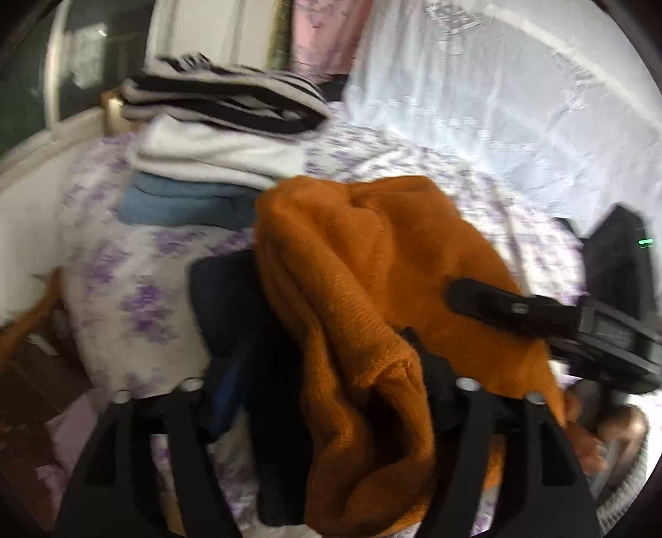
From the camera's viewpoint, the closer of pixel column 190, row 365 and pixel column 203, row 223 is pixel column 190, row 365.
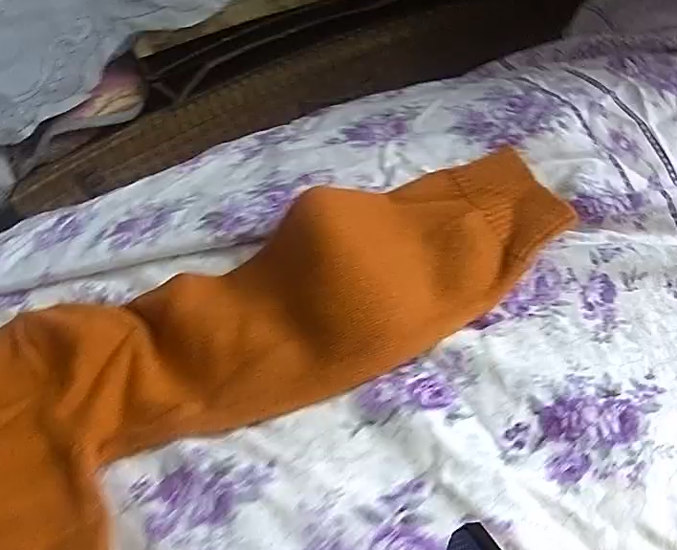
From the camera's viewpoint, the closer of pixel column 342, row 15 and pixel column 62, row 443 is pixel column 62, row 443.
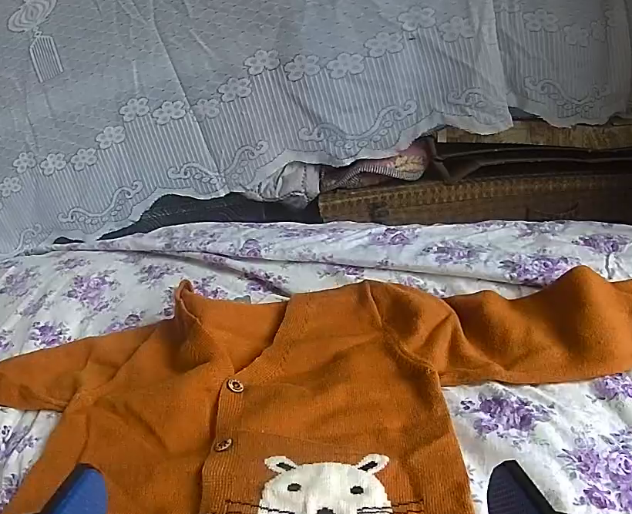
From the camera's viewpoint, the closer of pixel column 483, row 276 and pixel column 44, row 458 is pixel column 44, row 458.
